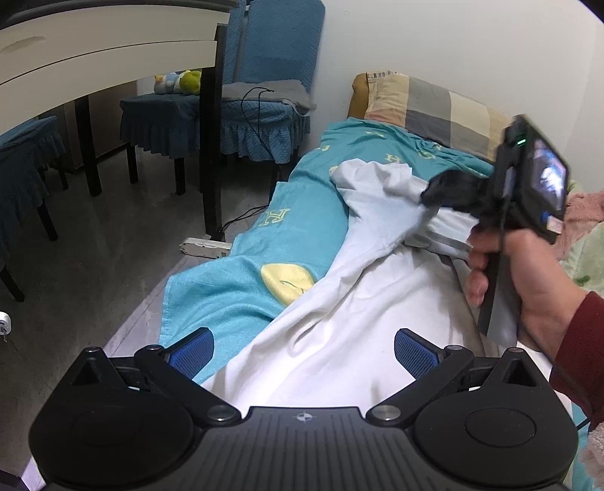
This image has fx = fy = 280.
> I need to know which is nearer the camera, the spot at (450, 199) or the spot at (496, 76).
the spot at (450, 199)
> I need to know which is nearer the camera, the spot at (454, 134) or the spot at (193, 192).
the spot at (454, 134)
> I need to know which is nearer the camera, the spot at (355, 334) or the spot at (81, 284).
the spot at (355, 334)
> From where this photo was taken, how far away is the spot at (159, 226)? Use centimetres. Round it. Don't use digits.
ninety-four centimetres
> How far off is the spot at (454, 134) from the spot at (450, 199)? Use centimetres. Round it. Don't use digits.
seventy-nine centimetres
